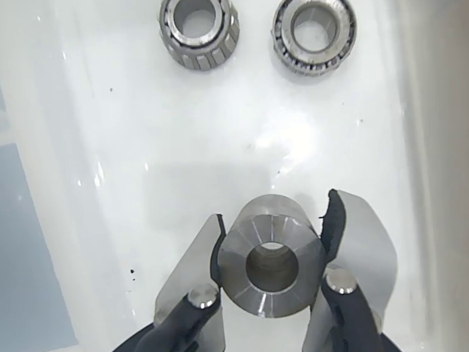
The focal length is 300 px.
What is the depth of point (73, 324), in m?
0.18
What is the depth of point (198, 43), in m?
0.14
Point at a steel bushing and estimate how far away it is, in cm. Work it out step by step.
Pixel: (199, 26)
Opposite edges: (164, 40), (234, 7)
Size in the image = sqrt((234 - 164)^2 + (40 - 7)^2) = 77 px
True size: about 3.6 cm
Distance = focal length * true size / size in the image = 300 * 3.6 / 77 = 14.0 cm
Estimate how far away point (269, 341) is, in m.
0.18
